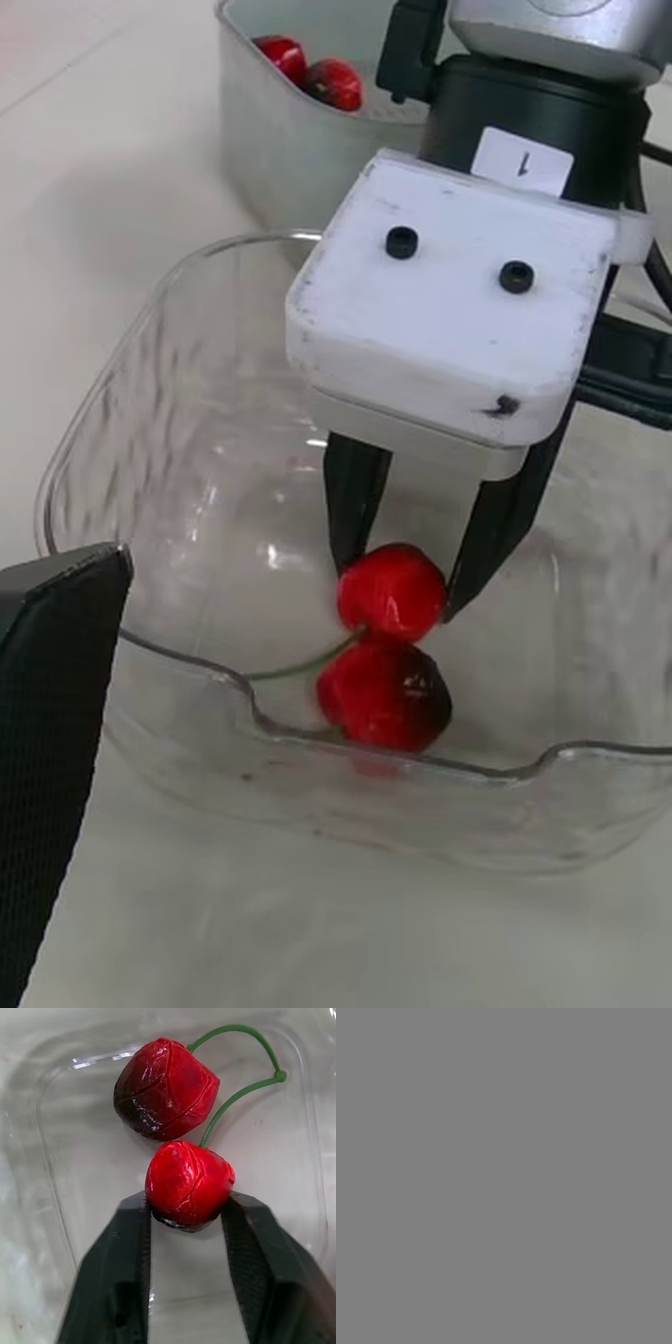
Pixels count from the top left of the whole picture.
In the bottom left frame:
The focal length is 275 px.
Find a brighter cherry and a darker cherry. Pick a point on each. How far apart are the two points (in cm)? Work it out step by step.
Brighter cherry: at (190, 1181), depth ≈ 8.3 cm
Darker cherry: at (164, 1088), depth ≈ 8.4 cm
Offset in the image plane ≈ 3.0 cm
Depth offset = 8.4 - 8.3 = 0.1 cm
Total distance = √(offset in the image plane² + depth offset²) = √(3.0² + 0.1²) = 3.0 cm
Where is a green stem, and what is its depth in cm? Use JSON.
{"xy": [239, 1093], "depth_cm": 10.3}
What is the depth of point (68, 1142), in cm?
11.0
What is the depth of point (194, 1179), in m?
0.08
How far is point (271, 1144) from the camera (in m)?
0.11
